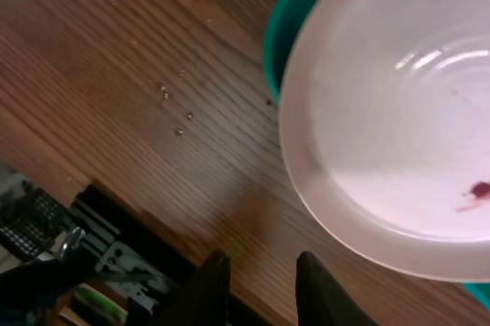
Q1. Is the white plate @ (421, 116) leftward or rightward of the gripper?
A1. Right

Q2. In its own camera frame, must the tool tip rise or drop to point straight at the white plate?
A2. Up

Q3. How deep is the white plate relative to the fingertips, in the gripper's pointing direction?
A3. 7.9 centimetres

